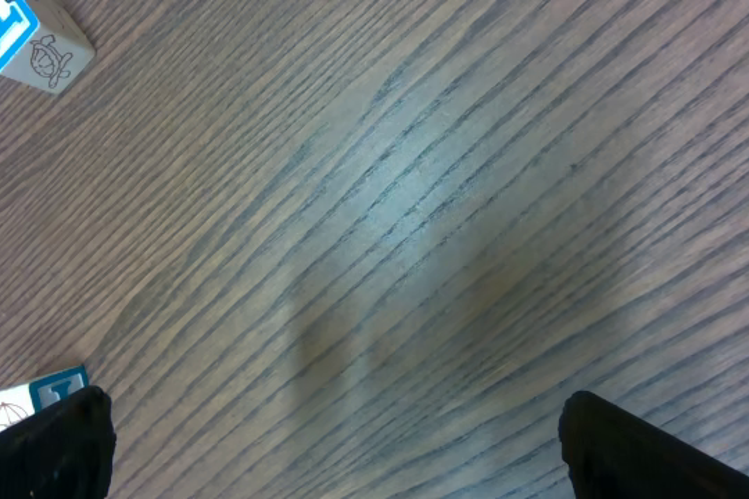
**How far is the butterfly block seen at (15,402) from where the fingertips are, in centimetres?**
The gap is 17.6 centimeters.

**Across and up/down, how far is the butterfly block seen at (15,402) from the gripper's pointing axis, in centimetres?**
You'd move 14.4 centimeters left and 7.0 centimeters down.

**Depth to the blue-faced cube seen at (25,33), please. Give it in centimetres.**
The depth is 18.8 centimeters.

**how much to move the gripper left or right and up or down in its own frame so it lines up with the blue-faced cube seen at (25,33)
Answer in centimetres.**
Shift 13.7 centimeters left and 7.5 centimeters up.

